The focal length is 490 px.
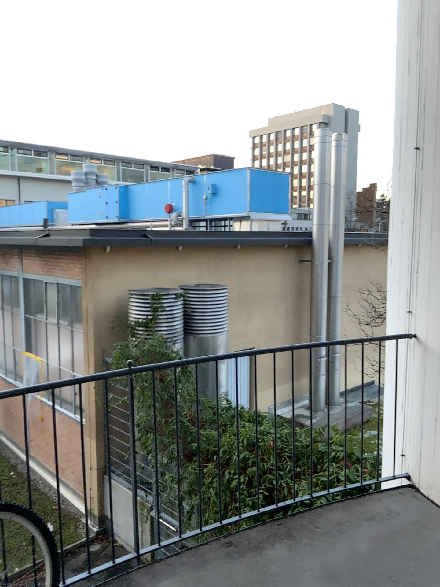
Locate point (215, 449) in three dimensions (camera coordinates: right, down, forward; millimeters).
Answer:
(-21, 913, 2758)

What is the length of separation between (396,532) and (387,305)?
4.89 feet

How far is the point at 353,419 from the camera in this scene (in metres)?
3.16

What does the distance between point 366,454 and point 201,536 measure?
47.5 inches

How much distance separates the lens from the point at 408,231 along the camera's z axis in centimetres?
331

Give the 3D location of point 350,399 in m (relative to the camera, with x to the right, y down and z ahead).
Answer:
(0.85, 0.72, 3.16)

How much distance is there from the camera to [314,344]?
296cm

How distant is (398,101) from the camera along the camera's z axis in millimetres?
3322

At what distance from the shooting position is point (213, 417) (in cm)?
272

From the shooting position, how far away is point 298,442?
300cm

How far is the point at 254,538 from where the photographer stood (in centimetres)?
270

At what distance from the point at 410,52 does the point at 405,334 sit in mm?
1853

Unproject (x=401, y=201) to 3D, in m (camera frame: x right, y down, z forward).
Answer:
(1.26, -0.59, 3.39)

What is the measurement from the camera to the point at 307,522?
2828 mm

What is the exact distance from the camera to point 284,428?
2951 mm
